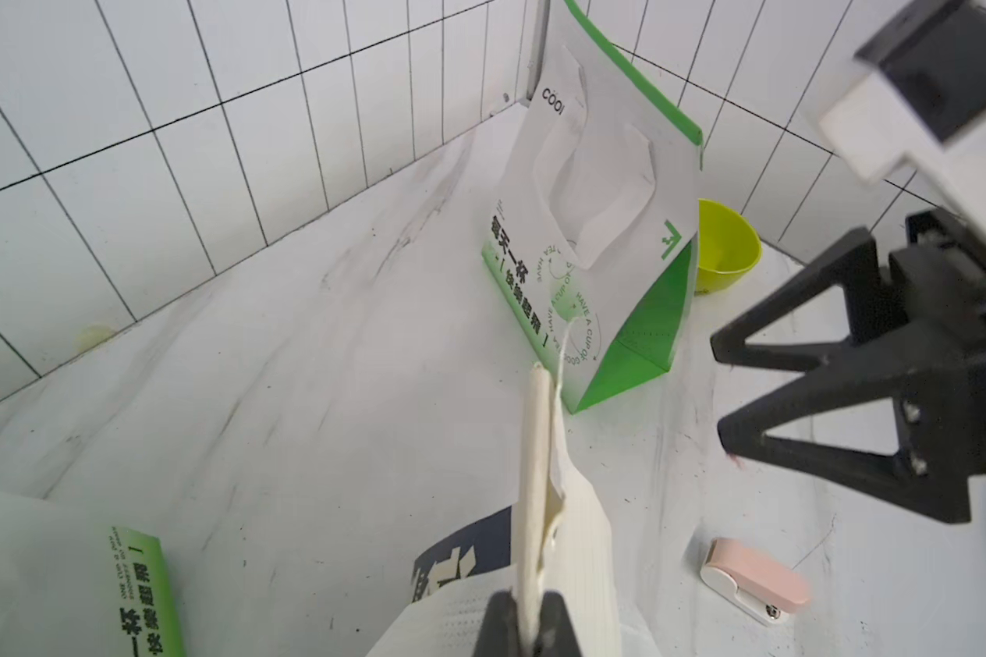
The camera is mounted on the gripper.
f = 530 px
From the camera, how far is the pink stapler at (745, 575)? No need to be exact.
Roughly 37 centimeters.

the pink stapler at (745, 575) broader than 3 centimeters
Yes.

